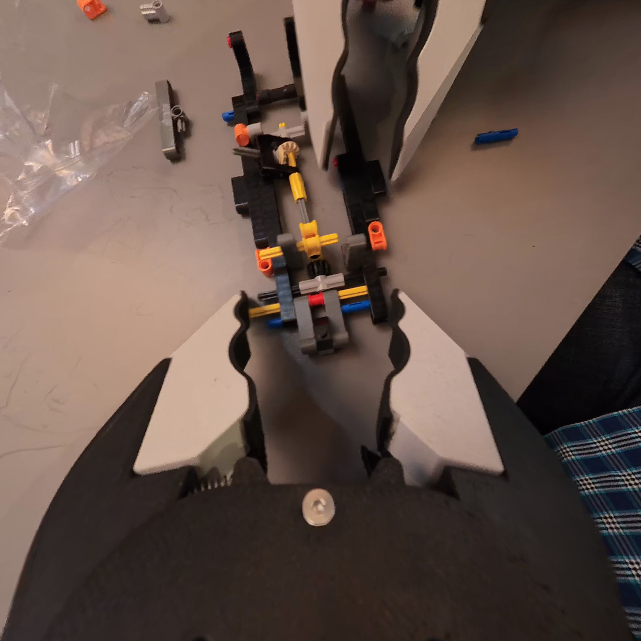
The camera's distance to the spot at <310, 340> comes out to one hundred thirty-four millimetres.
The spot at <257, 220> appears at a camera distance of one hundred fifty-one millimetres.
Comparing the spot at <137, 415> and the spot at <133, 301>, the more distant object is the spot at <133, 301>.
The scene depth at the spot at <247, 462> is fifty-nine millimetres.
In this image, the depth of the spot at <377, 205> is roughly one hundred sixty-two millimetres.
